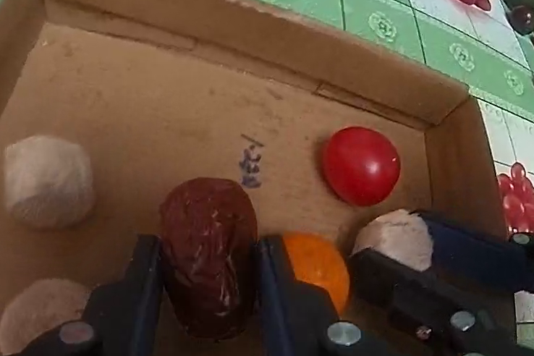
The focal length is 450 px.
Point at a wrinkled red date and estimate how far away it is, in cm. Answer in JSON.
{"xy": [206, 256], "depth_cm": 10.6}
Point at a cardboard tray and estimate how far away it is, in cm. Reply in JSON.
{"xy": [251, 11], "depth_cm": 16.6}
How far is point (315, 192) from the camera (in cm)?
17.2
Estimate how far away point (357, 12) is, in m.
0.245
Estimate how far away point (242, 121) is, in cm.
17.9
